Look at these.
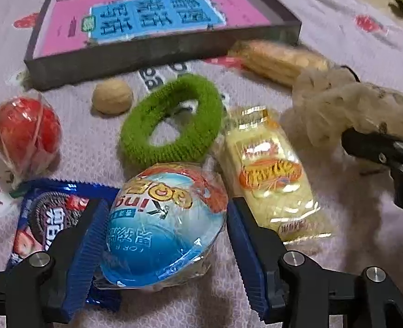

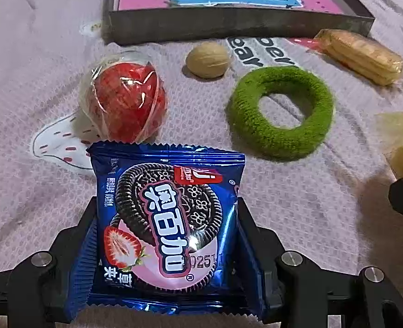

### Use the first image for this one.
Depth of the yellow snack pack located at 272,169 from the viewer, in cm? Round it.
16 cm

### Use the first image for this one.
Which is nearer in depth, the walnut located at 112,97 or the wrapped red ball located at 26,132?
The wrapped red ball

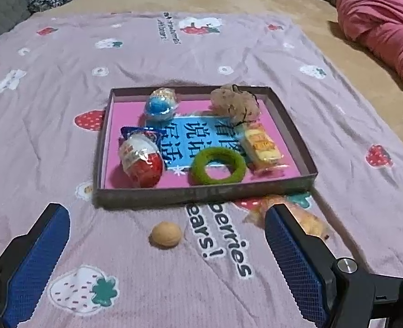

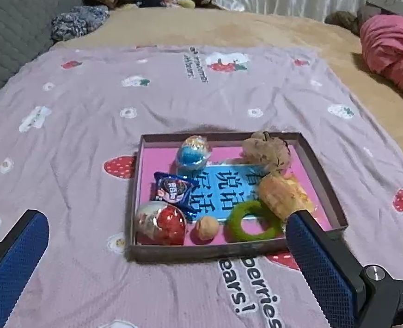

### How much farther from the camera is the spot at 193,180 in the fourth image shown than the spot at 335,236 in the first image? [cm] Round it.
30 cm

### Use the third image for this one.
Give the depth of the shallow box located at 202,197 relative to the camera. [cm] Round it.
37 cm

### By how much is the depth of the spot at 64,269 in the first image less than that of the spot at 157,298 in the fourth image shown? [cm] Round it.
24 cm

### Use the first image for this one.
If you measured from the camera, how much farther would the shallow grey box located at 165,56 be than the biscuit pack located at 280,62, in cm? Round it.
4 cm

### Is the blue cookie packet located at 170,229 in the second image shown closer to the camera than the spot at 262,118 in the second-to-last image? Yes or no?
Yes

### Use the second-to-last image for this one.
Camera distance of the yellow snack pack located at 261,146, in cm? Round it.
42 cm

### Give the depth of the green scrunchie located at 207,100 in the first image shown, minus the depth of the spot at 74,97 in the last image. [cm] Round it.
-43 cm

